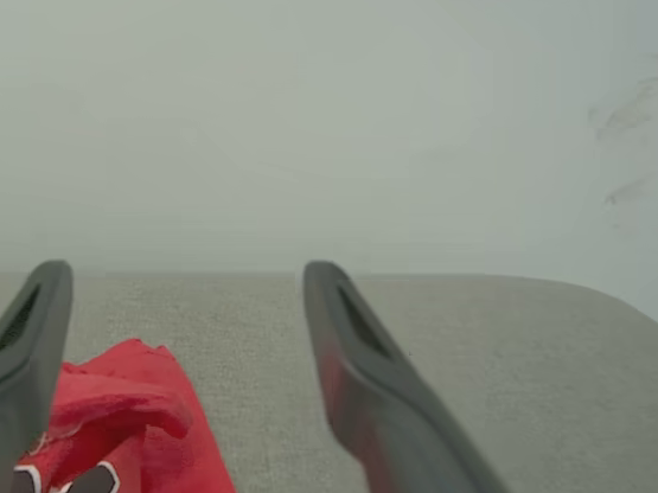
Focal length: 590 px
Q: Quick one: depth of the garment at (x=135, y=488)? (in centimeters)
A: ~22.5 centimeters
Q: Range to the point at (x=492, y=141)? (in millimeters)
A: ~679 millimeters
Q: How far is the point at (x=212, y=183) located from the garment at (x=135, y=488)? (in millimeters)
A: ~450 millimeters
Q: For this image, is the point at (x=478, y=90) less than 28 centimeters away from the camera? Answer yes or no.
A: No
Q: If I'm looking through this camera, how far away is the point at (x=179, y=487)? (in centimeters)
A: ~25.8 centimeters
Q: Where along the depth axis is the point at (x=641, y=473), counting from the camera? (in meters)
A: ~0.338 meters
